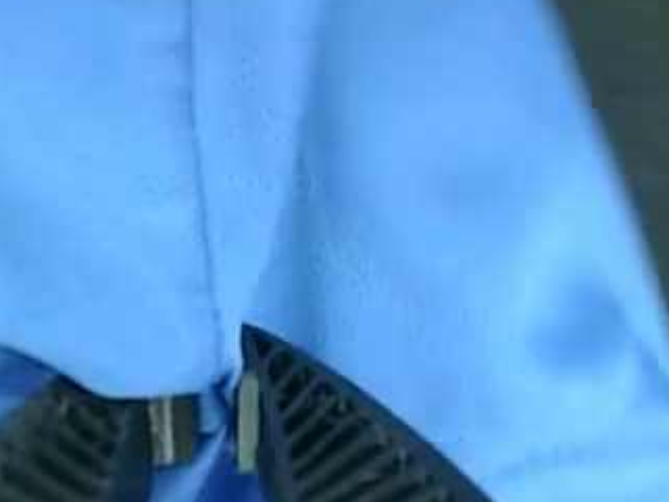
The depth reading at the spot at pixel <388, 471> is 10.2 centimeters.
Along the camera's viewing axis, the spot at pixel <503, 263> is 13.9 centimeters out.
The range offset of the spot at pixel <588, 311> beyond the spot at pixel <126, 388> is 2.3 centimeters.
